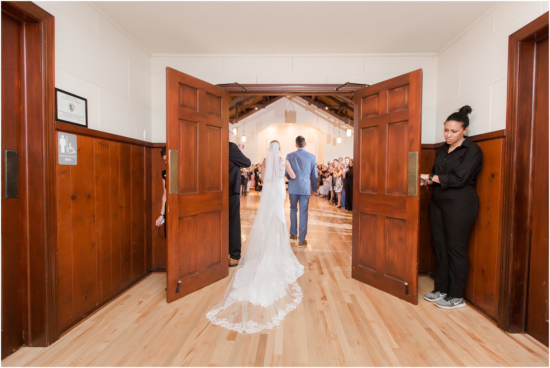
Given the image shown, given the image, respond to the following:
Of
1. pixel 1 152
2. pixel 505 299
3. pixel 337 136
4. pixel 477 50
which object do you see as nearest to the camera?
pixel 1 152

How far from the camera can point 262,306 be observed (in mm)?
2191

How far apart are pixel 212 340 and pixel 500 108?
2751mm

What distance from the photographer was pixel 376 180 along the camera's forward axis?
8.57 feet

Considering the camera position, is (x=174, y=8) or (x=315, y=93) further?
(x=315, y=93)

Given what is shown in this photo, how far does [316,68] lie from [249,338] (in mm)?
2755

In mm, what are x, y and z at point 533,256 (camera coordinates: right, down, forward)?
(1827, 510, 1845)

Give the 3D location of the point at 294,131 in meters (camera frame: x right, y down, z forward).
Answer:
(1.06, -2.88, 14.36)

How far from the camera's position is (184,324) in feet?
6.44

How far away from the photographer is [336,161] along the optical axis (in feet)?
32.8

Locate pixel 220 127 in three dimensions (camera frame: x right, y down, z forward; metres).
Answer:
(-0.58, -0.60, 2.77)

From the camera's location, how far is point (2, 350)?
1.57 meters

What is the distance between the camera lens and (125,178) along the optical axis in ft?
8.25

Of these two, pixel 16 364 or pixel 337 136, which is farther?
pixel 337 136

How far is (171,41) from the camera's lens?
2.75 meters

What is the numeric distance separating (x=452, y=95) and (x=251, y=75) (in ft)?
7.02

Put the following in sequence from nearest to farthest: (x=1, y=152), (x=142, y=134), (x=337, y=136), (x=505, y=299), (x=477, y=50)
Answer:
(x=1, y=152) < (x=505, y=299) < (x=477, y=50) < (x=142, y=134) < (x=337, y=136)

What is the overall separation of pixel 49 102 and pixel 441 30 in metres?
3.28

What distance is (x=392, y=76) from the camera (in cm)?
297

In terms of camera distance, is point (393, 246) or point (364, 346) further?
point (393, 246)

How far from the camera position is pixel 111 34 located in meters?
2.36

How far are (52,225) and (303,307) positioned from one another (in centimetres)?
195

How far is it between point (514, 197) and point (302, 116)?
11.8m
